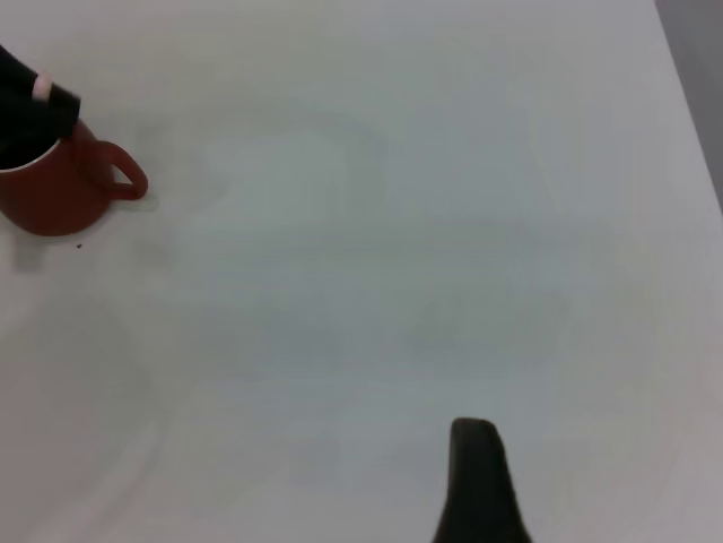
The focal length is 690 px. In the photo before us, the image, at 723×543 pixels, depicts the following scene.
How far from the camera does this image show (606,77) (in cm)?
62.9

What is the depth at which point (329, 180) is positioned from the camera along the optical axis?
1.926 ft

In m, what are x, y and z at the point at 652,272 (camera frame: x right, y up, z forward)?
(0.228, 0.004, 0.533)

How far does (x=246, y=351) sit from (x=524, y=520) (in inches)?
8.91

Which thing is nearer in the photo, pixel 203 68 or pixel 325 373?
pixel 325 373

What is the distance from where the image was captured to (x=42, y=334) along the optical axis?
529 millimetres

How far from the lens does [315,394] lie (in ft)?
1.626

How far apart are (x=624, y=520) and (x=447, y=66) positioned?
41.4 cm

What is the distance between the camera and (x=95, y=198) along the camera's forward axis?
0.563m

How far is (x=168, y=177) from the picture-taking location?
0.596 metres

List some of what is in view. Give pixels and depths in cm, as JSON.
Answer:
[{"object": "cup", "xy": [50, 192], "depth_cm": 52.4}]

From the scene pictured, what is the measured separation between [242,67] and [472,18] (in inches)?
8.97

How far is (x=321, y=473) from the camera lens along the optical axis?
469mm

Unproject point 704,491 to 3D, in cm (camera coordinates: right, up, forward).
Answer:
(22.8, -14.0, 45.4)

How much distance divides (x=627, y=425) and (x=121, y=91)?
20.43 inches

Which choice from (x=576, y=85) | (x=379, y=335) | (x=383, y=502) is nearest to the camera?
(x=383, y=502)

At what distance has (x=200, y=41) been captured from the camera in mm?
674

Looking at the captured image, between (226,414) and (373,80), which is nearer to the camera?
(226,414)
